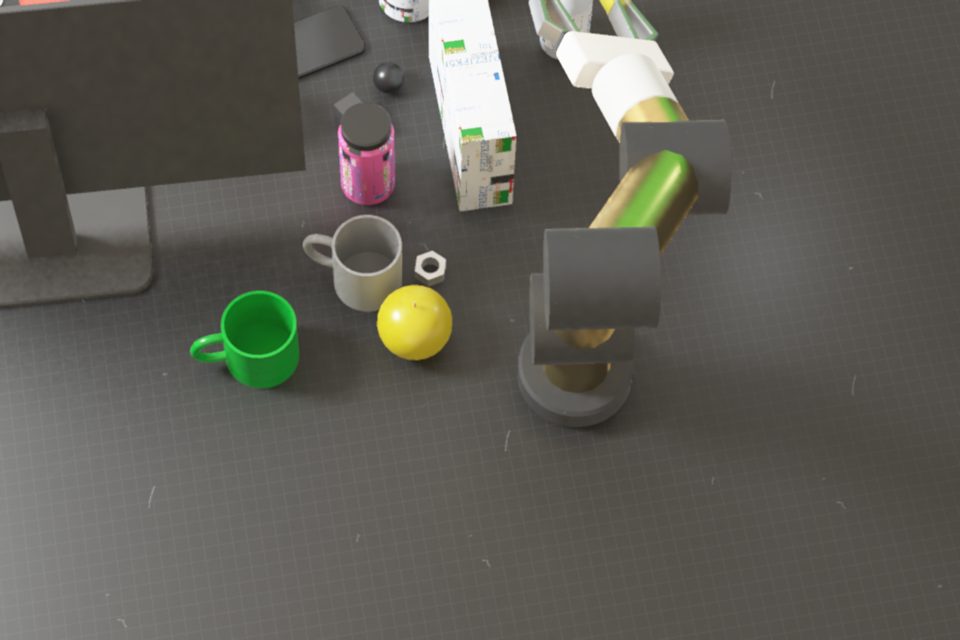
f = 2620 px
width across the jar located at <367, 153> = 0.06 m
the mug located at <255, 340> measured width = 0.09 m
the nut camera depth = 2.94 m
